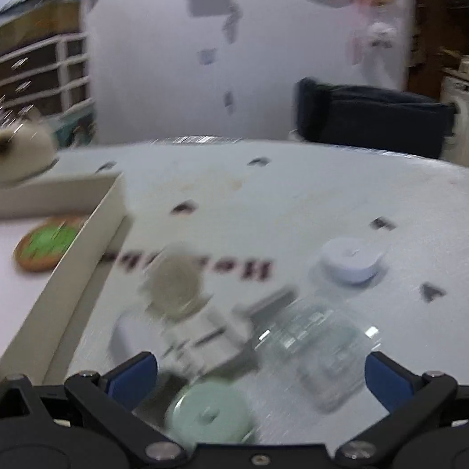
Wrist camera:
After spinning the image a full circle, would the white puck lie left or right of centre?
Right.

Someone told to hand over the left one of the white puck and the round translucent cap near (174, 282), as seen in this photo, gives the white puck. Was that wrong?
Yes.

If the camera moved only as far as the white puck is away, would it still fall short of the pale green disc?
No.

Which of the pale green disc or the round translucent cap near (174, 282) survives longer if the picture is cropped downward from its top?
The pale green disc.

